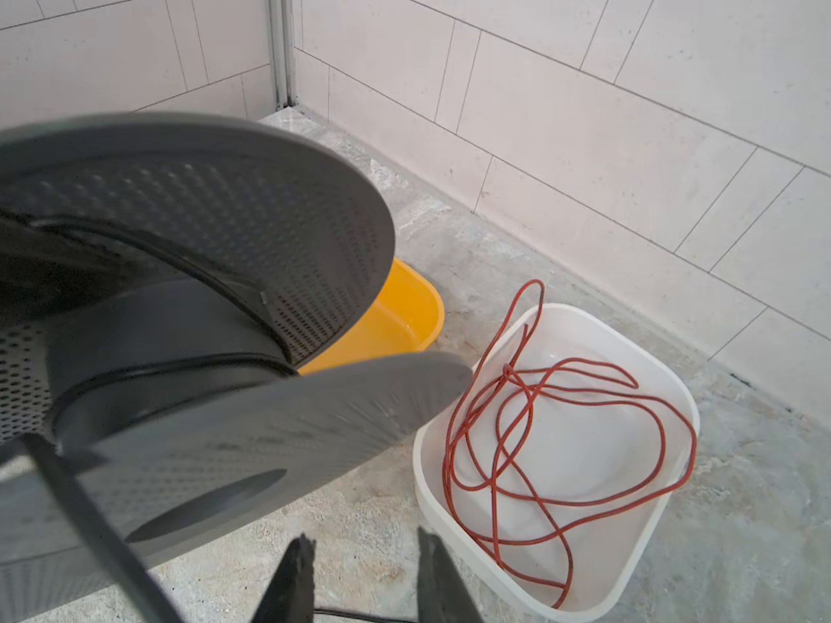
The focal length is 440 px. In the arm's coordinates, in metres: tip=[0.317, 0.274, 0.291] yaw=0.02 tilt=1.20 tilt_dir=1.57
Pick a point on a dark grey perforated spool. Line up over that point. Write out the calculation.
Dark grey perforated spool: pixel (234, 189)
Going straight down, the gripper lands: below the image
Error right in the image ≈ -0.036 m
Error up in the image ≈ 0.077 m
Image right, in the arm's axes = (cos(yaw), sin(yaw)) = (cos(0.02), sin(0.02)) = (1.000, 0.020)
Image up, in the arm's axes = (-sin(yaw), cos(yaw)) = (-0.020, 1.000)
Move = error right · image right + error up · image up = -0.036 · (1.000, 0.020) + 0.077 · (-0.020, 1.000) = (-0.038, 0.076) m
New position = tip + move = (0.317, 0.274) + (-0.038, 0.076) = (0.279, 0.350) m
Distance to move = √((-0.038)² + 0.076²) = 0.085 m
Already lined up (within 0.02 m)? 0.085 ≥ 0.02, so no
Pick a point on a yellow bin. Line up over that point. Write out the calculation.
Yellow bin: pixel (403, 321)
Going straight down, the gripper lands: below the image
Error right in the image ≈ 0.061 m
Error up in the image ≈ 0.284 m
Image right, in the arm's axes = (cos(yaw), sin(yaw)) = (cos(0.02), sin(0.02)) = (1.000, 0.020)
Image up, in the arm's axes = (-sin(yaw), cos(yaw)) = (-0.020, 1.000)
Move = error right · image right + error up · image up = 0.061 · (1.000, 0.020) + 0.284 · (-0.020, 1.000) = (0.055, 0.285) m
New position = tip + move = (0.317, 0.274) + (0.055, 0.285) = (0.372, 0.559) m
Distance to move = √(0.055² + 0.285²) = 0.290 m
Already lined up (within 0.02 m)? 0.290 ≥ 0.02, so no
